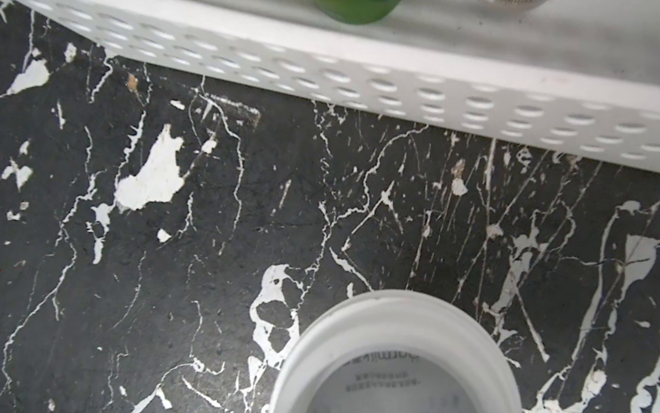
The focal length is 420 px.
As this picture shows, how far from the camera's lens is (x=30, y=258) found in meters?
0.225

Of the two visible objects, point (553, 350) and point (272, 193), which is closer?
point (553, 350)

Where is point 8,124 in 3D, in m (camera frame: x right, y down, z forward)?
(-0.148, -0.033, 0.233)

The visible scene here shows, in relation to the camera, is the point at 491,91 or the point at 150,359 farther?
the point at 150,359

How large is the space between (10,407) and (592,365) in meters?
0.273

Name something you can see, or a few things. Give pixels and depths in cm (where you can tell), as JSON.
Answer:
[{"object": "table", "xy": [84, 335], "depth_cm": 21.5}, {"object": "basket", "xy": [405, 97]}]

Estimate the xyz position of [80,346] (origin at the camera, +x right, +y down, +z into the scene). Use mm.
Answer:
(-115, 64, 215)

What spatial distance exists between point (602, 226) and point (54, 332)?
0.255 meters

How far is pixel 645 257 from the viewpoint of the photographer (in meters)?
0.152

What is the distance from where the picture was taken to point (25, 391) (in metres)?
0.221

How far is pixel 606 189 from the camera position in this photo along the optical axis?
15.9 centimetres

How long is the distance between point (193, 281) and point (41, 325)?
0.259 feet

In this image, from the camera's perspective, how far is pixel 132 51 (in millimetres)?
200

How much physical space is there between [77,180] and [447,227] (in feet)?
0.570

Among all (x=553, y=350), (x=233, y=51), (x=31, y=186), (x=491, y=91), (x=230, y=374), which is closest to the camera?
(x=491, y=91)

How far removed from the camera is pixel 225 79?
20.0 centimetres

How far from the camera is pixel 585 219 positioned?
0.160 meters

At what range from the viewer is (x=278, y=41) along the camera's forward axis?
11.0 centimetres
